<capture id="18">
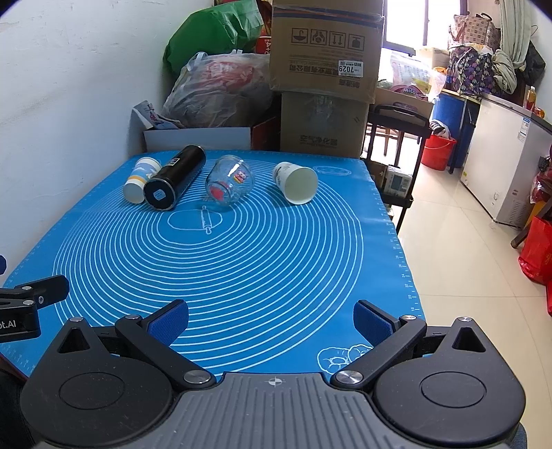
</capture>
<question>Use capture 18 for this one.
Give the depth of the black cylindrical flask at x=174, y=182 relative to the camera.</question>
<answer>~417 millimeters.</answer>
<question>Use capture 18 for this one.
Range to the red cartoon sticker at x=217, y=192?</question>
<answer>~415 millimeters.</answer>
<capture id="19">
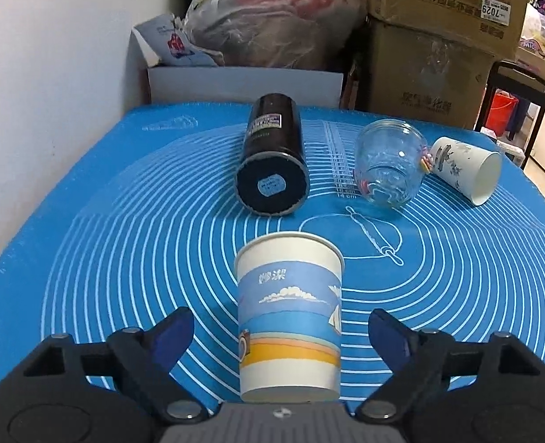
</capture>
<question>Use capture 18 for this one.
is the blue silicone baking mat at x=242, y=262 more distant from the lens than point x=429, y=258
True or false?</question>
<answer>False.</answer>
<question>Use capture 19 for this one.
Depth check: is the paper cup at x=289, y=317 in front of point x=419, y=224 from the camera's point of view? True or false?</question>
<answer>True.</answer>
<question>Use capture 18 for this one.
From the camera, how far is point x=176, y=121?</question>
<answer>~636 millimeters.</answer>
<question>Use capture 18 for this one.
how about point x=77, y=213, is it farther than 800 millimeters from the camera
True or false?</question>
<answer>False.</answer>
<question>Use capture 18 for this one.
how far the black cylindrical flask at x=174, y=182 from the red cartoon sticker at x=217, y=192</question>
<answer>~83 millimeters.</answer>
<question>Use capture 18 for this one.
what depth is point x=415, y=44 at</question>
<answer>~2005 millimeters.</answer>
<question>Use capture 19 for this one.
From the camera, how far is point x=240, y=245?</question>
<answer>~274 millimeters.</answer>
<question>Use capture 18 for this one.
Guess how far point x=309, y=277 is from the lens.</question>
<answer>~320 millimeters.</answer>
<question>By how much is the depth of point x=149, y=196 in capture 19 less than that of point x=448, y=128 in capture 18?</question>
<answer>1430 millimeters.</answer>
